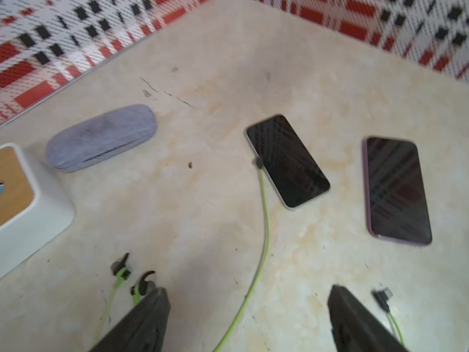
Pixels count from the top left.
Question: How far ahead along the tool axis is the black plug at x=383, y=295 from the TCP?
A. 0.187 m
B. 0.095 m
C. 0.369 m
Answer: B

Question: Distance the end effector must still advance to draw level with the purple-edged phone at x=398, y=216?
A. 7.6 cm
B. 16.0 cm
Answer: B

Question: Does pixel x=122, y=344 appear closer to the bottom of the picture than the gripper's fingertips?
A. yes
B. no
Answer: A

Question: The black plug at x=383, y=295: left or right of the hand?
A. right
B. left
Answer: A

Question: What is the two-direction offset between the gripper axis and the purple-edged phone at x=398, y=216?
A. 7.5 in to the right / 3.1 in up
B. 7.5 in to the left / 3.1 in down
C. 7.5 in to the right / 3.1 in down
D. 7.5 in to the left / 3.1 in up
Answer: C

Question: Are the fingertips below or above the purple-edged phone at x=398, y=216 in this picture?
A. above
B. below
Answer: B

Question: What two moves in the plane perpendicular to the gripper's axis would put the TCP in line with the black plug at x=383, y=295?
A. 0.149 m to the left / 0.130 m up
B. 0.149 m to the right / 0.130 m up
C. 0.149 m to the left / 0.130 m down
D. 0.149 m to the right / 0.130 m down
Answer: D

